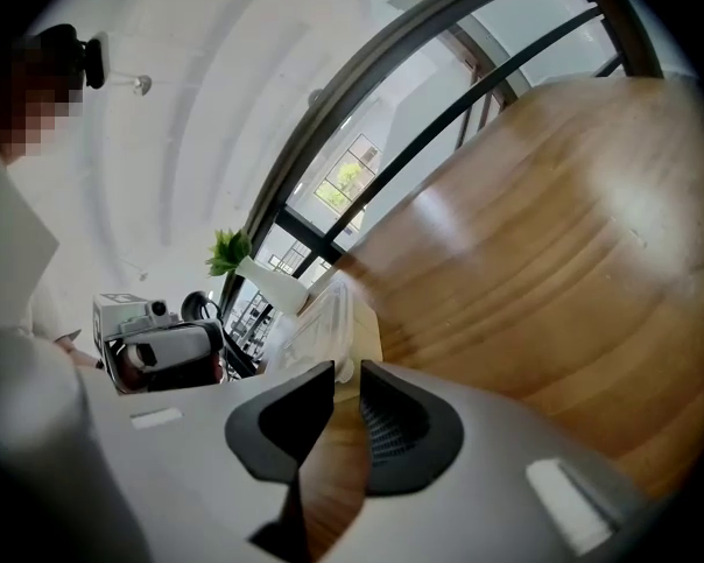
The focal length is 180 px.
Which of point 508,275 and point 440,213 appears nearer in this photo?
point 508,275

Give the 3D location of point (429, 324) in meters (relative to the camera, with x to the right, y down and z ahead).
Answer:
(0.061, 0.034, 0.131)

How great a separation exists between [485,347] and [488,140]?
32.2cm

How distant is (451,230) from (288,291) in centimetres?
40.2

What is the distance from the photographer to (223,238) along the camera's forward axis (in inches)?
14.90

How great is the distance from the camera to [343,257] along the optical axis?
0.45 metres

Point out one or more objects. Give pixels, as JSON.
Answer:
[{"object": "tray", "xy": [326, 323]}]

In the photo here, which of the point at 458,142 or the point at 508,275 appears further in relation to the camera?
the point at 458,142

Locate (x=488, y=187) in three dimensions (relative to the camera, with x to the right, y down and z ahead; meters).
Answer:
(0.155, -0.105, 0.155)

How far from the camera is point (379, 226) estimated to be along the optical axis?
367 millimetres

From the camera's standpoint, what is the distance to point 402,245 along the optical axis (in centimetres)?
24.0

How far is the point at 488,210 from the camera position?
14.0 centimetres

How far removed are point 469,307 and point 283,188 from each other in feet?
1.63

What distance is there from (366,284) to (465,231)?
0.489 feet

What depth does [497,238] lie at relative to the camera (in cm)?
11.9

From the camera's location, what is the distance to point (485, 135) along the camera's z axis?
21.1cm

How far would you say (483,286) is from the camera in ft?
0.36

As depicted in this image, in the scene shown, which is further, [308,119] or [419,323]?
[308,119]
